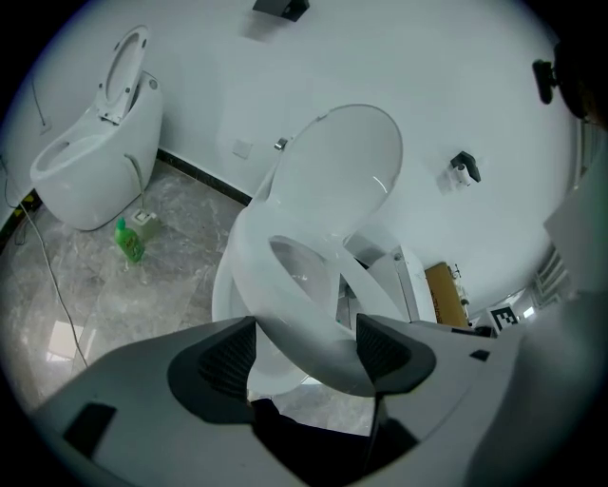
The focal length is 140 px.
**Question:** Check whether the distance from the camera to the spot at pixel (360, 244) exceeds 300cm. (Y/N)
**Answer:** N

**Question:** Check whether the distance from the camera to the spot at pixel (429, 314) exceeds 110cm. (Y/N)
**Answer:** N

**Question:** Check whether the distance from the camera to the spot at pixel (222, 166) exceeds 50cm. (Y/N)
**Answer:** Y

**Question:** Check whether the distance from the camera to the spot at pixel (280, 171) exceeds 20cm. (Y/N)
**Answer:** Y

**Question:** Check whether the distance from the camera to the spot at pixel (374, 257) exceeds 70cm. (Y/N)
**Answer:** Y

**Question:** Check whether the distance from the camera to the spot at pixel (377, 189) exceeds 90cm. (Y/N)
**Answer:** N

